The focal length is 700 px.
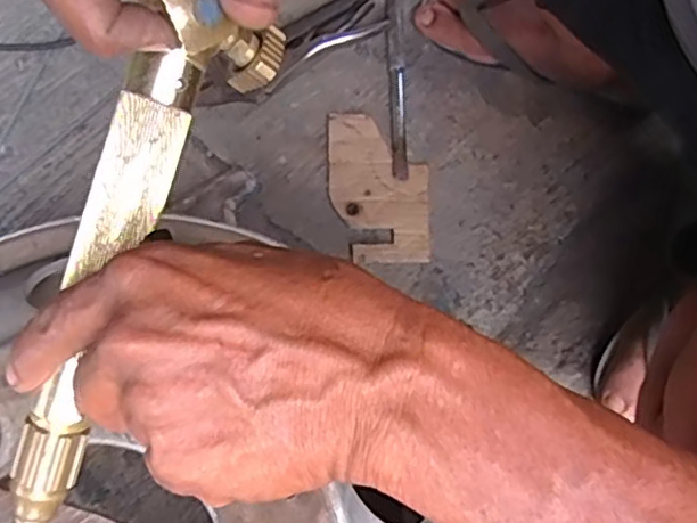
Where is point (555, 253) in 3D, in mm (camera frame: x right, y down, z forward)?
(192, -7, 652)

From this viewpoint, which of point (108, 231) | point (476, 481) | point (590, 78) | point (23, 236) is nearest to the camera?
point (476, 481)

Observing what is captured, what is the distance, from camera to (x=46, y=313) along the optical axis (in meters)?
0.238

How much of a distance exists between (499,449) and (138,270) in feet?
0.387

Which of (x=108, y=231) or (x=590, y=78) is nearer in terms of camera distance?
(x=108, y=231)

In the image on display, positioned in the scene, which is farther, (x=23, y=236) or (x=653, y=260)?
(x=653, y=260)

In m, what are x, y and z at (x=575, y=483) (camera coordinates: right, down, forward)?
(0.061, 0.060, 0.188)

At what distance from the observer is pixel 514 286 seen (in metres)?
0.640

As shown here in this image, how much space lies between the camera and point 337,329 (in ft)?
0.680

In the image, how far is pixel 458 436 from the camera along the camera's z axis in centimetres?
19.7

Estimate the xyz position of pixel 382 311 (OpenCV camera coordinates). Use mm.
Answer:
(10, 15, 214)

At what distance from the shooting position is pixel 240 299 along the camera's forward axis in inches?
8.22

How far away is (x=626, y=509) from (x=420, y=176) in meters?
0.500

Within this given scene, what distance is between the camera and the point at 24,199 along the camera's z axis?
639mm

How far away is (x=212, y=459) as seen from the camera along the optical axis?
0.203 metres

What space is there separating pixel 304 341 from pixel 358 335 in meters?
0.016

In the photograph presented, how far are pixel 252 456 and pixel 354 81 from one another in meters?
0.546

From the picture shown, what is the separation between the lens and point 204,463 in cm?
20.2

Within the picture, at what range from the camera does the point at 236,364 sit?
20.2 centimetres

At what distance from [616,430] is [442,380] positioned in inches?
1.93

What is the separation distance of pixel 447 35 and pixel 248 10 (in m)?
0.492

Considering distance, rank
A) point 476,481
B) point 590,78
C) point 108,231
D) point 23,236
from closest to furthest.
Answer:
1. point 476,481
2. point 108,231
3. point 23,236
4. point 590,78
